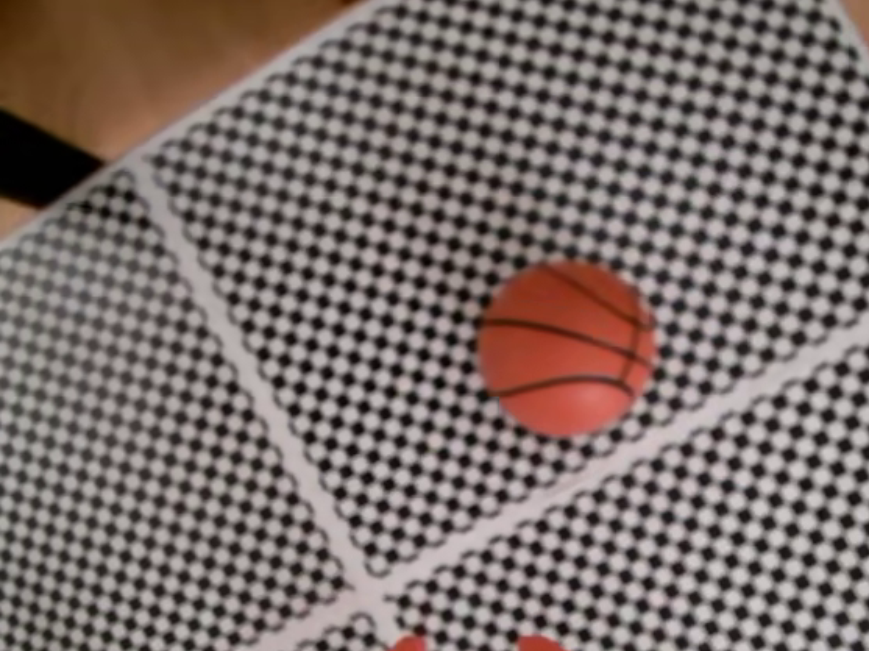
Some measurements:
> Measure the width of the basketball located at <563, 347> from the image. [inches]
approximately 2.3 in
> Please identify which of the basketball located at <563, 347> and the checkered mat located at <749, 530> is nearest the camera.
the basketball
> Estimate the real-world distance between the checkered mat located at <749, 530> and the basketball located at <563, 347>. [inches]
approximately 5.0 in
